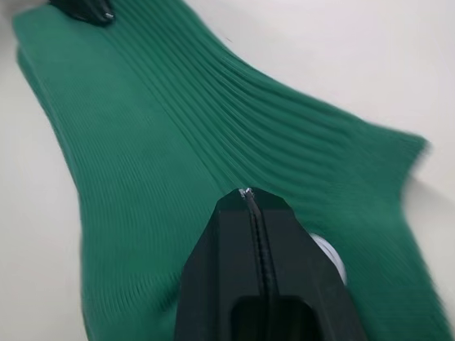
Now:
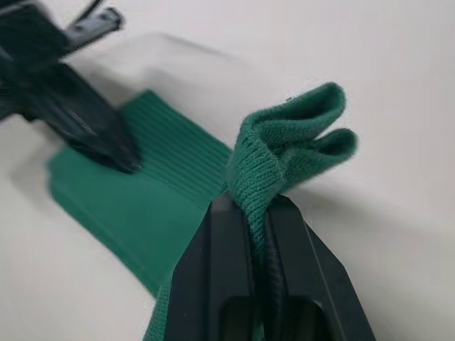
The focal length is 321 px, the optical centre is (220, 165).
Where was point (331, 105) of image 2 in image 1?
moved
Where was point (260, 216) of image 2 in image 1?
on the gripper
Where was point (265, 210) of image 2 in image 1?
on the gripper
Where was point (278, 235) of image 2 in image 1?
on the gripper
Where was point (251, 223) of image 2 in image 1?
on the gripper
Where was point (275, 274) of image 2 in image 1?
on the gripper
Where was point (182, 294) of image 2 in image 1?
on the gripper
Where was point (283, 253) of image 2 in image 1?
on the gripper
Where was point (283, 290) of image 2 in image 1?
on the gripper
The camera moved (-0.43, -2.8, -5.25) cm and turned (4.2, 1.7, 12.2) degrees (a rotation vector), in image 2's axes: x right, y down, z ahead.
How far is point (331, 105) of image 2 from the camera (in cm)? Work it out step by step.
Match in image 1: it moved, so can't triangulate
Depth by eye ≈ 9.4 cm
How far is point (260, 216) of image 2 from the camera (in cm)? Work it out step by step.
Match in image 1: it moves with the camera, so can't triangulate
Depth by eye ≈ 7.5 cm
